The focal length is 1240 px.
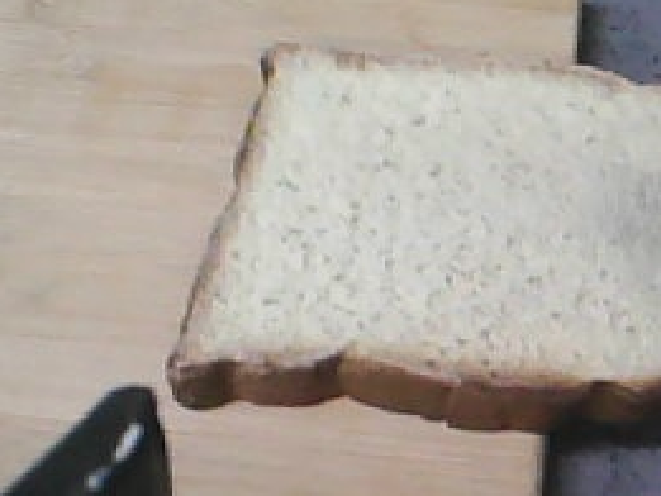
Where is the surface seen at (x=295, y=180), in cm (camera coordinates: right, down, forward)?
(-0.9, -1.8, 33.0)

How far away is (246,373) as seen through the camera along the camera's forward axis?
0.300m

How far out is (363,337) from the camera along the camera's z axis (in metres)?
0.299

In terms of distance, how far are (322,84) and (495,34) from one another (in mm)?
64

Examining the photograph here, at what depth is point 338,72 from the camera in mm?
351

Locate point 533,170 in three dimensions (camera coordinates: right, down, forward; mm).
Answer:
(53, -20, 323)

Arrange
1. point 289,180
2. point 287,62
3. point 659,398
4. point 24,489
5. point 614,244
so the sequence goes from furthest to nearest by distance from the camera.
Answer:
point 287,62 → point 289,180 → point 614,244 → point 659,398 → point 24,489

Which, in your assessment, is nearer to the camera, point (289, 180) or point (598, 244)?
point (598, 244)

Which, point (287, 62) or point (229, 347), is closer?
point (229, 347)

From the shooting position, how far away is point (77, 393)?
1.047ft

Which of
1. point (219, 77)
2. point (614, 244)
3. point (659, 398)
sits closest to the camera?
point (659, 398)

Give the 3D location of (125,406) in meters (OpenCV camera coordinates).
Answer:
(-0.017, 0.013, 0.111)

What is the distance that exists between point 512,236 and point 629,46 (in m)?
0.116

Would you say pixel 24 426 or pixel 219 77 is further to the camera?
pixel 219 77

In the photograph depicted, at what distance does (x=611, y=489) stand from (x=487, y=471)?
0.111 ft

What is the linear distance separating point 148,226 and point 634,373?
0.457ft

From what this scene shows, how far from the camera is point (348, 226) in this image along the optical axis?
0.319 m

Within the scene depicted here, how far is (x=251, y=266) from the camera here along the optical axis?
315 millimetres

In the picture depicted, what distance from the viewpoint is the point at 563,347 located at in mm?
292

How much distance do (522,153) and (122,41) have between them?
0.460ft

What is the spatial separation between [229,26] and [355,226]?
0.106m

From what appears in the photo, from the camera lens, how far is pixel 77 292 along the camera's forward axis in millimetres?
338

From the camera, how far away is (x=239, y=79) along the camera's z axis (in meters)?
0.378
